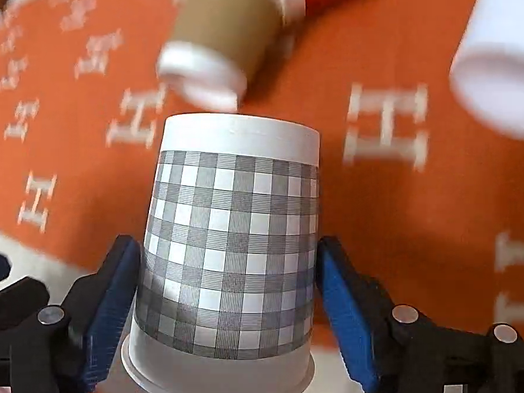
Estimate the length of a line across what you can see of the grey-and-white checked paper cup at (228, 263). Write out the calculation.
True size ≈ 4.9 cm
Edges: (143, 253), (314, 274)
Size in pixels = √((314 - 143)² + (274 - 253)²) = 172 px
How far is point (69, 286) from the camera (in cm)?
21.2
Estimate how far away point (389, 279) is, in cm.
14.0
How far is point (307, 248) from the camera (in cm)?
9.7
